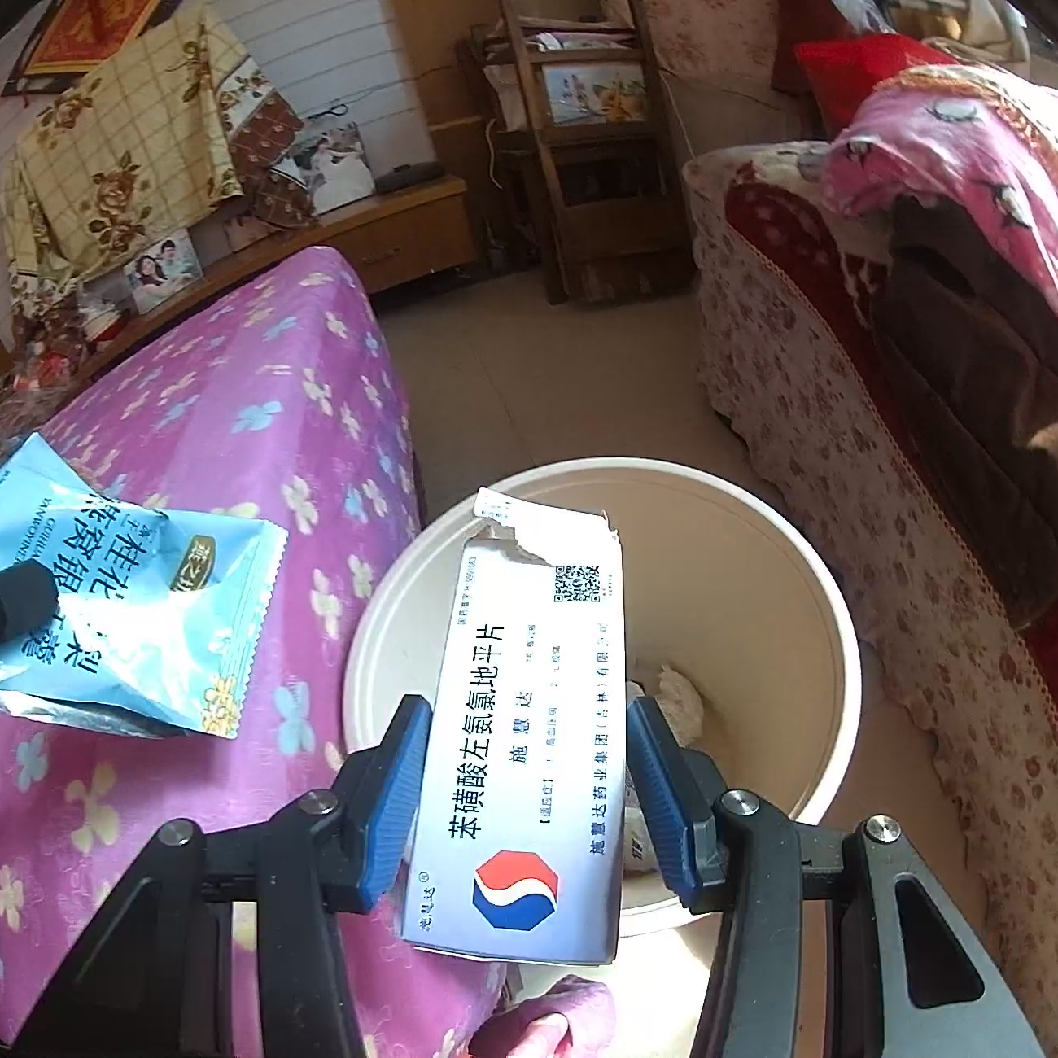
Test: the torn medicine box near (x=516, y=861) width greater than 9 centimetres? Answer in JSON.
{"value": false}
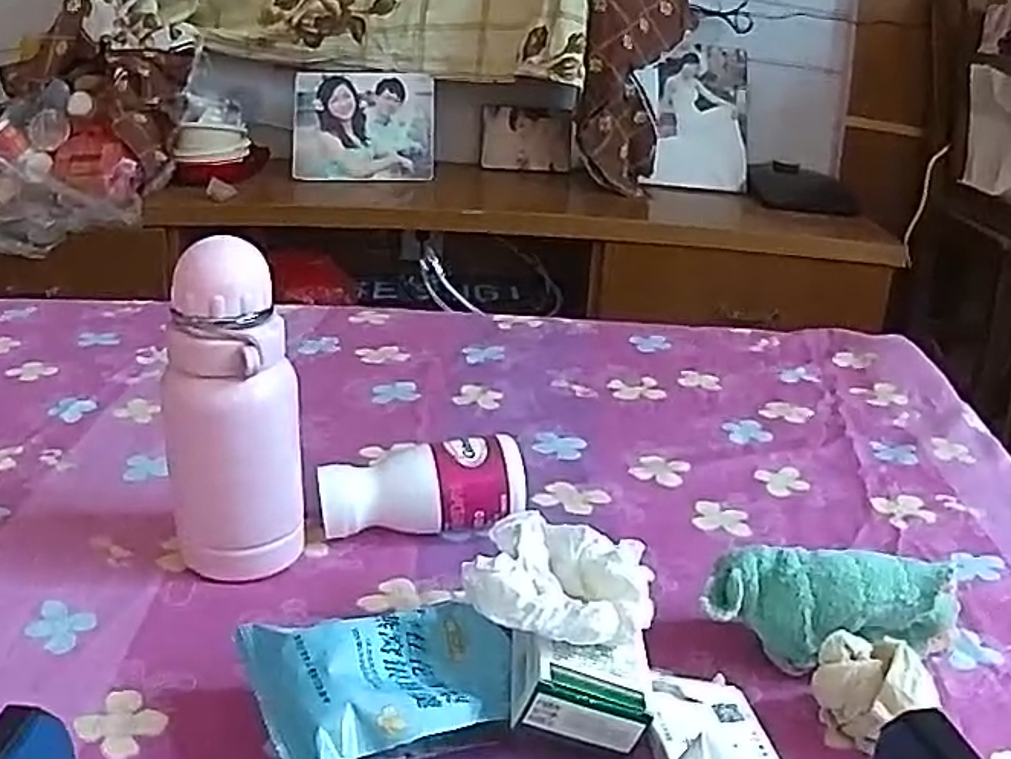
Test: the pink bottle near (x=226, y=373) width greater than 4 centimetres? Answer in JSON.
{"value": true}
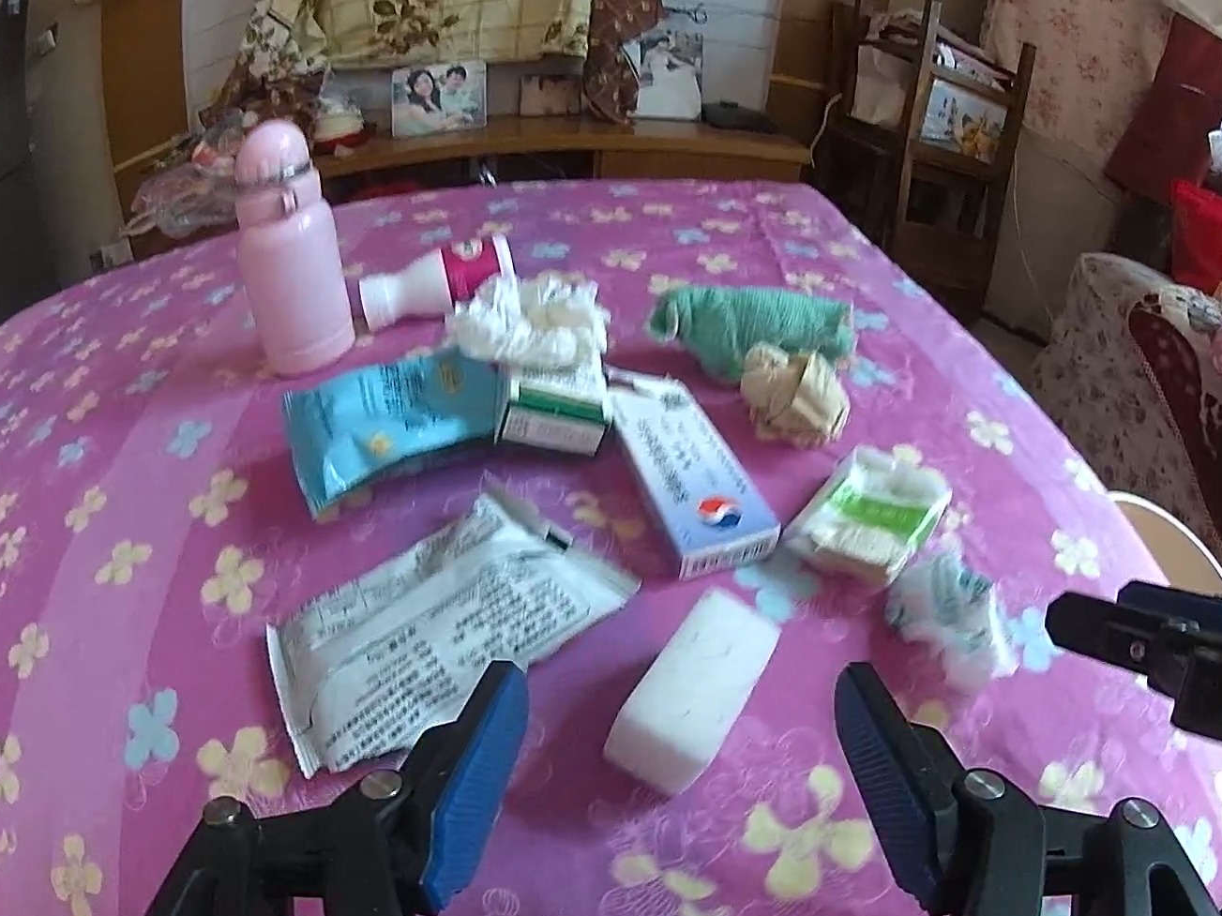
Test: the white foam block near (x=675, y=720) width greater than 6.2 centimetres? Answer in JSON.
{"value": false}
